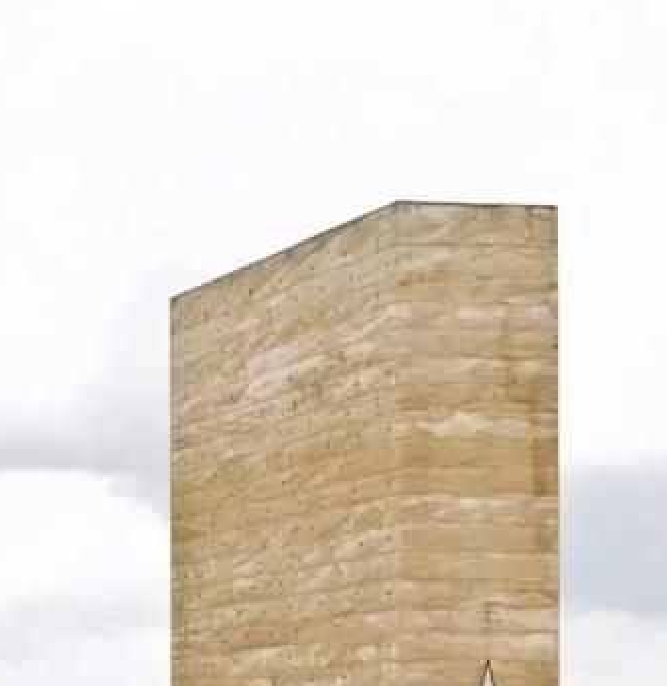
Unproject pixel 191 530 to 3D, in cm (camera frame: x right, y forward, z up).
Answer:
(-276, 3810, -365)

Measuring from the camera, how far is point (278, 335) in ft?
116

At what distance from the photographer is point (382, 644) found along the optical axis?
101ft

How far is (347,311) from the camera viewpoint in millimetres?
32943

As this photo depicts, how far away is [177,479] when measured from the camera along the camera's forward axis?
128ft

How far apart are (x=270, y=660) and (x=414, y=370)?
6.50 m

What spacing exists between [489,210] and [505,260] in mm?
876

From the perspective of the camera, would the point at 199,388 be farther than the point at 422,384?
Yes

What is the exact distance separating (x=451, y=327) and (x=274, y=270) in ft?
18.2

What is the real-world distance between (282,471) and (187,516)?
4.34 m

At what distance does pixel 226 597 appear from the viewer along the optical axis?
36246mm

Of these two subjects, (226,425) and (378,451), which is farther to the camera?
(226,425)

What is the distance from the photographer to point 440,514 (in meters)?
30.5

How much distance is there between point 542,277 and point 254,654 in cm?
886

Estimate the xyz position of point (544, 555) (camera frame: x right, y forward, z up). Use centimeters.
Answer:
(331, 3059, -333)

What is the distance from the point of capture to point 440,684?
3013 cm

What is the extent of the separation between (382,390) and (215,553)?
273 inches

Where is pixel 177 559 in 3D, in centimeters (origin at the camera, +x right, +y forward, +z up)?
(-308, 3852, -425)

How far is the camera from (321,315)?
1332 inches

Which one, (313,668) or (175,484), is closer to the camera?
(313,668)

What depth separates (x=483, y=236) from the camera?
103ft
